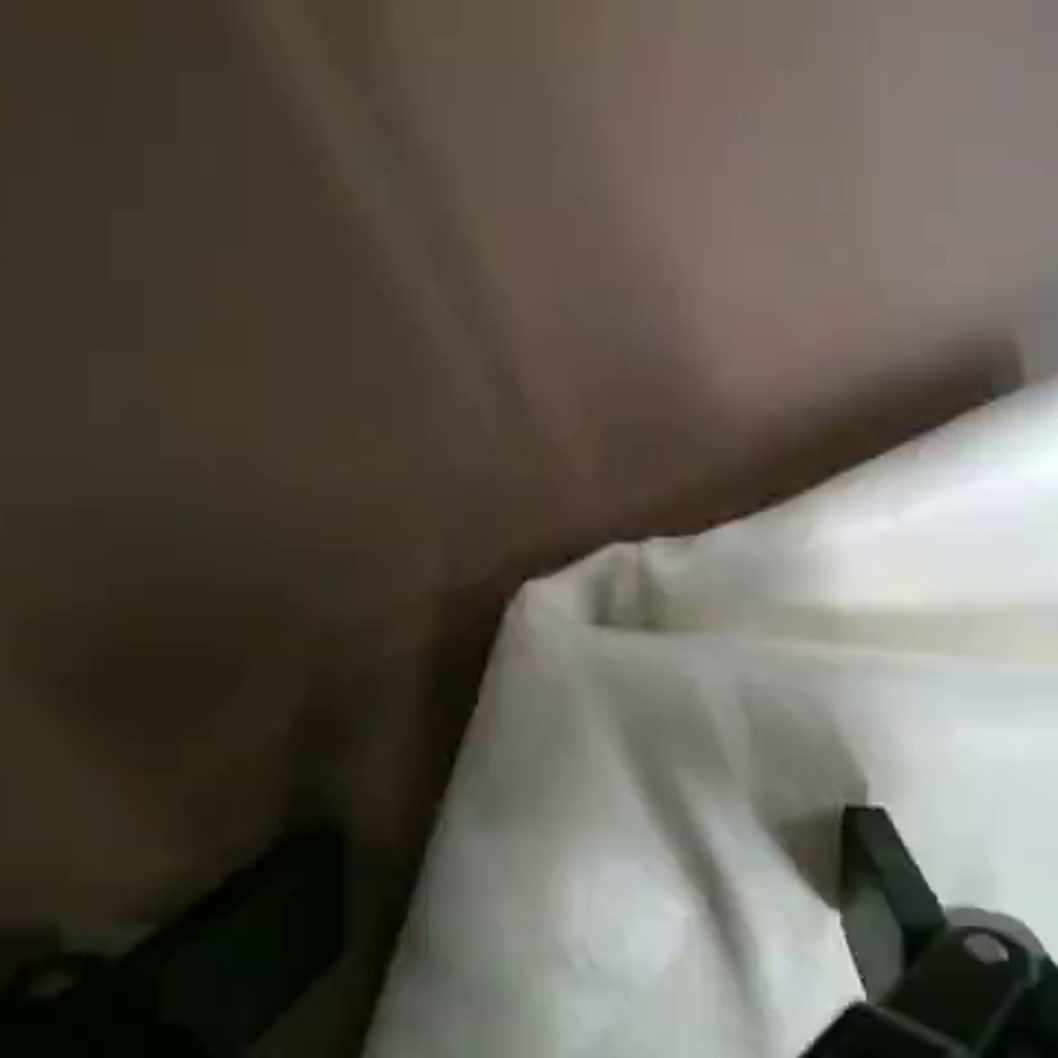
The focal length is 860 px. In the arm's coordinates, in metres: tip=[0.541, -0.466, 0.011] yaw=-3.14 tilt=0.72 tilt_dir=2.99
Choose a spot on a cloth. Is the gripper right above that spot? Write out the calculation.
Cloth: at (664, 887)
Going straight down, the gripper lands at: (595, 818)
Offset right in the image ~ -0.001 m
Offset up in the image ~ -0.004 m
Image right, in the arm's axes = (cos(yaw), sin(yaw)) = (cos(-3.14), sin(-3.14)) = (-1.000, -0.002)
Image up, in the arm's axes = (-sin(yaw), cos(yaw)) = (0.002, -1.000)
Move = offset right * image right + offset up * image up = -0.001 * (-1.000, -0.002) + (-0.004) * (0.002, -1.000) = (0.001, 0.004) m
Goal = tip + move = (0.541, -0.466) + (0.001, 0.004) = (0.542, -0.462) m
Length of the move = sqrt(0.001**2 + 0.004**2) = 0.004 m
Lined up (within 0.02 m)? 0.004 < 0.02, so yes
